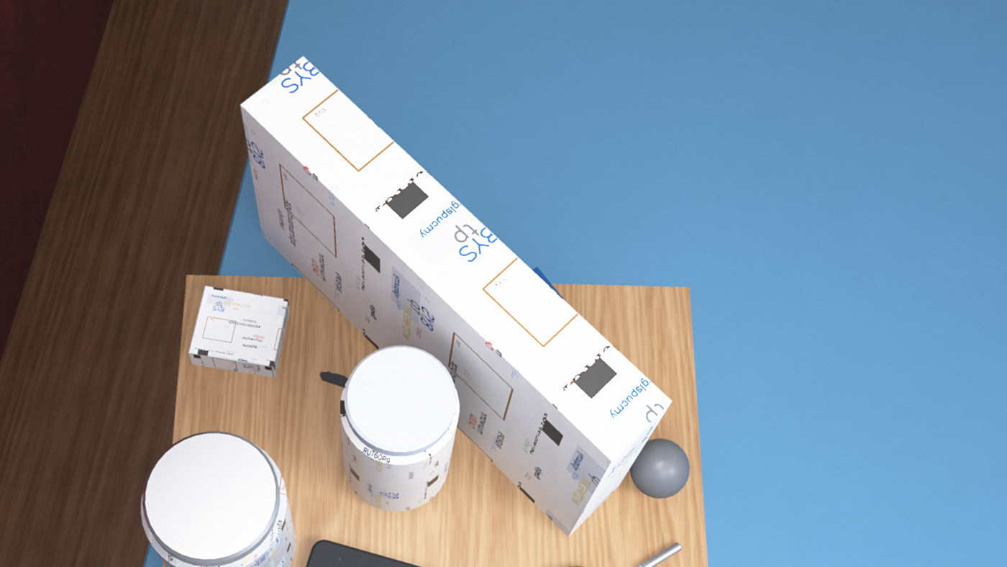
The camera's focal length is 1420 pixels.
**What is the depth value of the spot at (510, 350) in centimetres?**
85.3 cm

**What is the depth value of the box at (239, 332) in centimetres?**
102.7 cm

**What is the depth value of the ball at (660, 468) in centimetres?**
99.9 cm

**What is the depth value of the jar at (217, 505) in centimetres?**
85.9 cm

**What is the depth value of the spot at (330, 373) in centimetres?**
104.6 cm

**What is the depth value of the spot at (561, 390) in centimetres?**
84.7 cm

**camera to the spot at (762, 141) distance pls
In centimetres, please.**
115.8 cm

**Need depth of the spot at (389, 352) from the camera. In centimetres, please.**
90.0 cm

